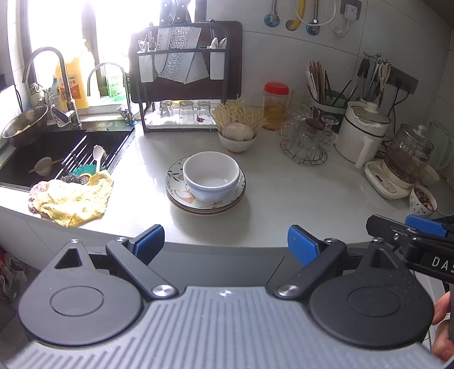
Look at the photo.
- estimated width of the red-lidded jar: 8.6 centimeters
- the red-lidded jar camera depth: 69.7 centimeters
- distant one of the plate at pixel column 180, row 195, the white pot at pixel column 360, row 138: the white pot
